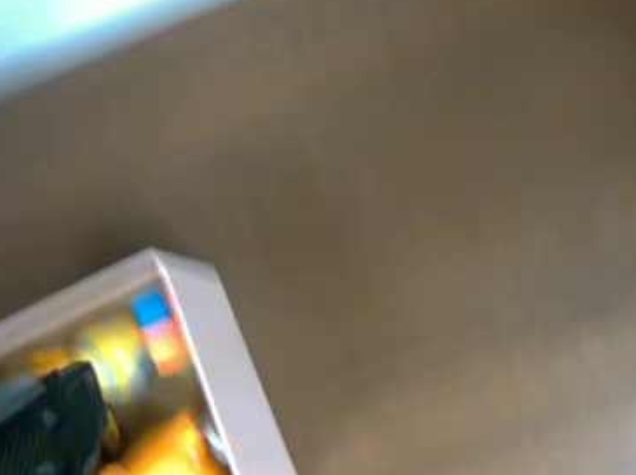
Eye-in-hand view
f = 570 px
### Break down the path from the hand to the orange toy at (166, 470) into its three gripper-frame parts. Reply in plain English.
Estimate: 0.144 metres to the left, 0.263 metres down and 0.195 metres forward.

